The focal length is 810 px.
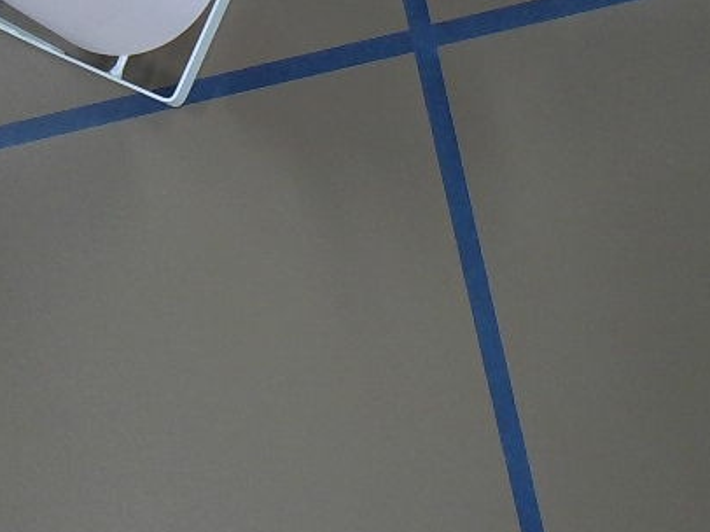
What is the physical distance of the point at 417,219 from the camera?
1.170 feet

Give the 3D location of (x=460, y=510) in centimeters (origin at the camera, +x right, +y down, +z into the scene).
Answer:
(4.7, 10.8, 36.2)

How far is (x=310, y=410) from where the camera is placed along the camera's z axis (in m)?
0.363

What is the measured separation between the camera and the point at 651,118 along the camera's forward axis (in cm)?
35.0

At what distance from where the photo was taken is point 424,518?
0.363 metres

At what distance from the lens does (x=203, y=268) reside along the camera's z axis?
0.361 meters

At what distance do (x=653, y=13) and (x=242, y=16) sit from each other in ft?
0.583

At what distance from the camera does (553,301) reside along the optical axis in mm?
356

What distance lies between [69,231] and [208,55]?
10.0 cm

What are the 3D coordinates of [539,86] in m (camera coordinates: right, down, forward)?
(0.080, -0.078, 0.351)

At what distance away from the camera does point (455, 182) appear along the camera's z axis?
1.165 feet

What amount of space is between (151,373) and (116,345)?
0.79 inches

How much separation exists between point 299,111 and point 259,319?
94 millimetres

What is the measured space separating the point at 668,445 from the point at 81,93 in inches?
11.87

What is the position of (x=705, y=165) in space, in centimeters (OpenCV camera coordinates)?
(15.1, -4.3, 35.0)

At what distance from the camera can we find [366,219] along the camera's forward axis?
357mm

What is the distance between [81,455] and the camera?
0.368 metres

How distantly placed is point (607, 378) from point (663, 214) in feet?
0.248
